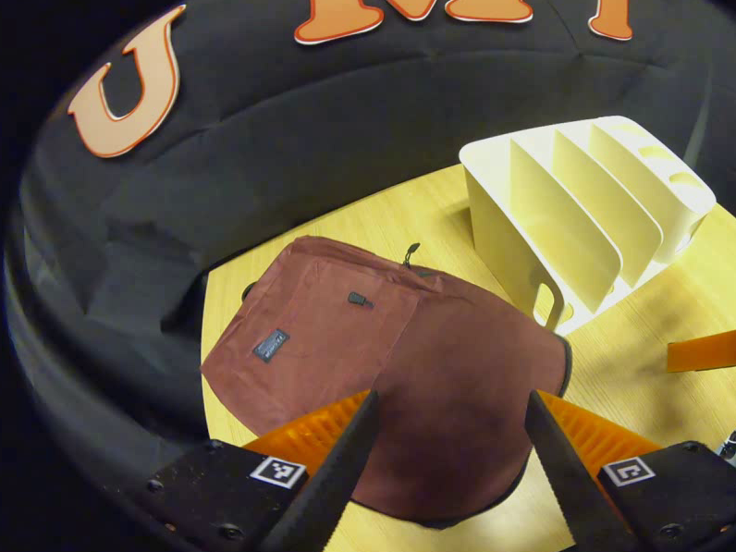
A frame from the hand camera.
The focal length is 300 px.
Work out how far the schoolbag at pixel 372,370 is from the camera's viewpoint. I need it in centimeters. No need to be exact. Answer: 33
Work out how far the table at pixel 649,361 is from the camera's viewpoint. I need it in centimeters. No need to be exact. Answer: 23
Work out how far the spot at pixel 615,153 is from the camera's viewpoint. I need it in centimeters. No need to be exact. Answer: 30
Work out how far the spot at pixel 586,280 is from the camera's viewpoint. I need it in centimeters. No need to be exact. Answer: 29
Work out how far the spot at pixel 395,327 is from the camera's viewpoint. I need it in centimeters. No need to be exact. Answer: 34
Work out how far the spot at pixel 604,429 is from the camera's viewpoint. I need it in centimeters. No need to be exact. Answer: 7
